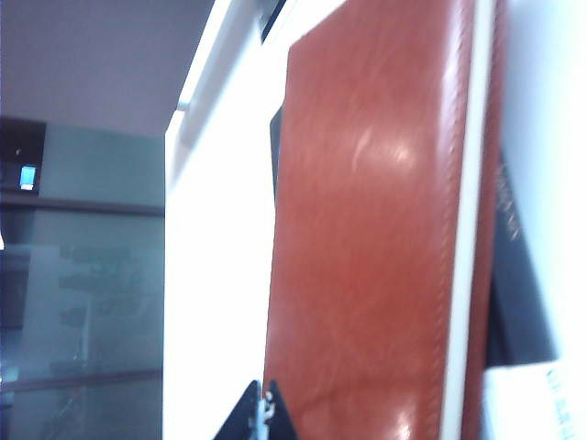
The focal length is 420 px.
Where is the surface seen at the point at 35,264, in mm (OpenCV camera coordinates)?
(-1671, 290, 2659)

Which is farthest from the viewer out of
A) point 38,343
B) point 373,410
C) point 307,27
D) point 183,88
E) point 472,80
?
point 38,343

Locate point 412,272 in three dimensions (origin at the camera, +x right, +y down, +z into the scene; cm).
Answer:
(4.0, 1.9, 14.7)

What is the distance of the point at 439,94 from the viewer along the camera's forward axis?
5.58 inches

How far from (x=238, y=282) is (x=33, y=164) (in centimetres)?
298.3

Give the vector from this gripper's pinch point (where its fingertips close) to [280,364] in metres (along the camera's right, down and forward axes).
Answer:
(-0.002, 0.046, 0.142)

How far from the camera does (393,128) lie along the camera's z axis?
16.2 cm

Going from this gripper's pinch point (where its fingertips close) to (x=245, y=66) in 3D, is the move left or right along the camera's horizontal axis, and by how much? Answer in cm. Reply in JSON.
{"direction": "left", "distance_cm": 5.1}

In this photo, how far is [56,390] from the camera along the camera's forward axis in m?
2.454

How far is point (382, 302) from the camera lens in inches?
6.32

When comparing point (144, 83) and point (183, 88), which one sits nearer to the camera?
point (144, 83)

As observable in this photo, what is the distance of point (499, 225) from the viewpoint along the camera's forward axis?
0.152 meters

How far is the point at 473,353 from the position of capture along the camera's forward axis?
0.138m

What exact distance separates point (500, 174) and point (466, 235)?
0.040m

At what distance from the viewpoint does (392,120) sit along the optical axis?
0.163 metres

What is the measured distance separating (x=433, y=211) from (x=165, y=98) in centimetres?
64.2

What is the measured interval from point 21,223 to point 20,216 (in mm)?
44

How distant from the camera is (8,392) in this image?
2.360m

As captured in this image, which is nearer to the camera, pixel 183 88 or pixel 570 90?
pixel 570 90

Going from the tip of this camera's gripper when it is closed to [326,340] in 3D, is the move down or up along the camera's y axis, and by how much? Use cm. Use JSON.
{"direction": "down", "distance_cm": 2.0}

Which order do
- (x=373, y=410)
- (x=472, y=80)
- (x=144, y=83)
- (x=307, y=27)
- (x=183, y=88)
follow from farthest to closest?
(x=183, y=88)
(x=144, y=83)
(x=307, y=27)
(x=373, y=410)
(x=472, y=80)

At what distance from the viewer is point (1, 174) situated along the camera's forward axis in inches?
108.17

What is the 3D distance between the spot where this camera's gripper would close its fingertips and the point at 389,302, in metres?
0.075

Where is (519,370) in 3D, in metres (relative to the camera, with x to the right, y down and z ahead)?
(0.072, 0.050, 0.137)

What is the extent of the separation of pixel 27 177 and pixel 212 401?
2.906m

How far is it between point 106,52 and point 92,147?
8.976 ft

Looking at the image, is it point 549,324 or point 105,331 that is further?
point 105,331
